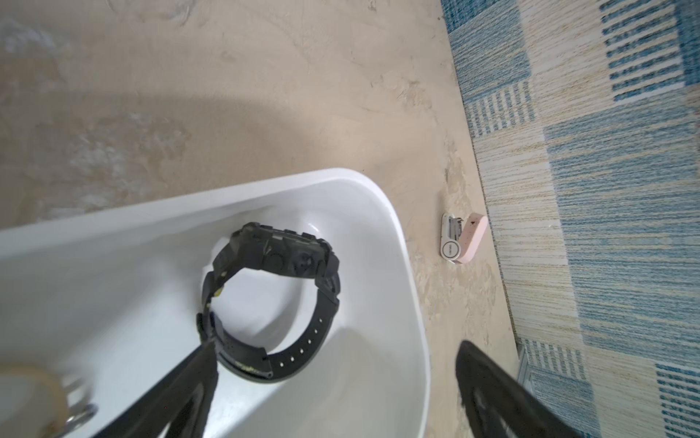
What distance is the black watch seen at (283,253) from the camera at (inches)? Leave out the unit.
4.6
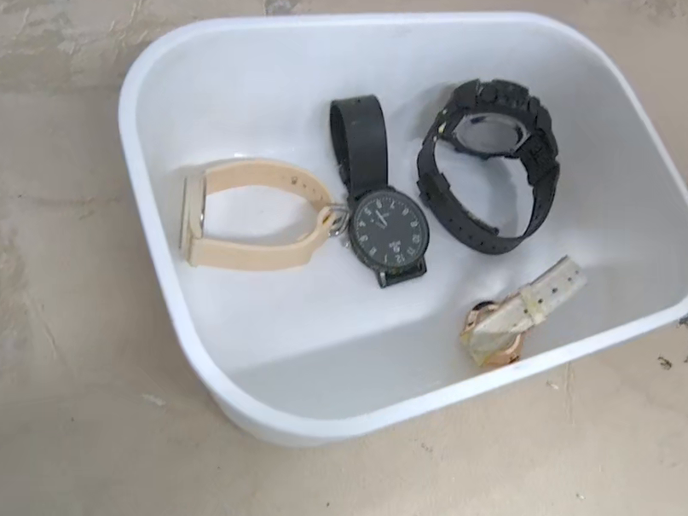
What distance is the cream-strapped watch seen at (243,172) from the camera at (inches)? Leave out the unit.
10.3
